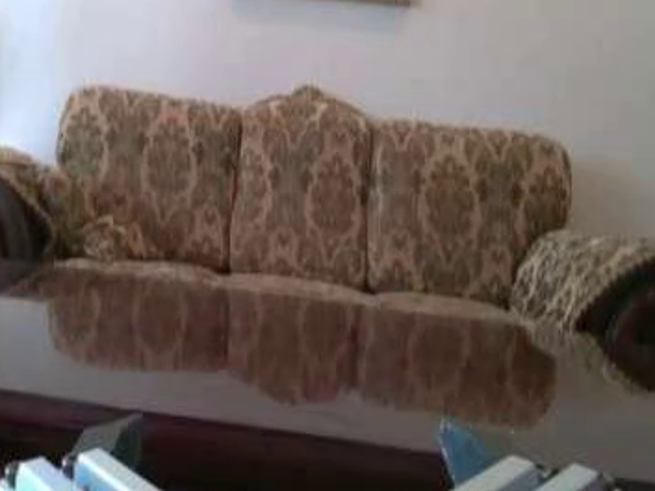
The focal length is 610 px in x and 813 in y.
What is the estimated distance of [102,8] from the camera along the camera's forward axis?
2.66m

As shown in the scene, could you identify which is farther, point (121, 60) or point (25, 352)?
point (121, 60)

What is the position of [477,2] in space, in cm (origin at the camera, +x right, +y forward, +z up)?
(64.1, 271.6, 79.4)

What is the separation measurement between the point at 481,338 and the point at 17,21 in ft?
8.02

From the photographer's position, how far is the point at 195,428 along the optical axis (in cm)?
58.6

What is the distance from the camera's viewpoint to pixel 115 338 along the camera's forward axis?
836mm

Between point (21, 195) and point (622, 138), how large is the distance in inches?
95.14

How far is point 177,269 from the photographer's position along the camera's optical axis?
197.2 centimetres

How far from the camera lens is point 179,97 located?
2.68 meters

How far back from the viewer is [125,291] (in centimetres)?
116.0

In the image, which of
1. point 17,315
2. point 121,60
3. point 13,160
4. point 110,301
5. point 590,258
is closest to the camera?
point 17,315

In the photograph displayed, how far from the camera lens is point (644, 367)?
1.17 m

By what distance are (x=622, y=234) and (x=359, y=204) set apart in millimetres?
1152

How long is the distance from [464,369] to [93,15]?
2.34 m

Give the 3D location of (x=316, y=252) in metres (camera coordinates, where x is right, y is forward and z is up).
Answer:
(-0.051, 2.356, -0.020)

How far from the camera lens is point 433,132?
244.0cm

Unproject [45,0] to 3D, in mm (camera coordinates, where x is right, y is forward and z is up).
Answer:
(-1309, 2652, 854)

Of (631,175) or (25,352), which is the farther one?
(631,175)

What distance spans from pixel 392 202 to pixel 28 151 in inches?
65.83

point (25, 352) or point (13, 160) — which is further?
point (13, 160)

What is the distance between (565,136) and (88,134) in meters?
2.02

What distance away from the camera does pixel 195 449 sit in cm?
58.4

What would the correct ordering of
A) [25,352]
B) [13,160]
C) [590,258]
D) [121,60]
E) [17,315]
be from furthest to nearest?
[121,60]
[13,160]
[590,258]
[17,315]
[25,352]
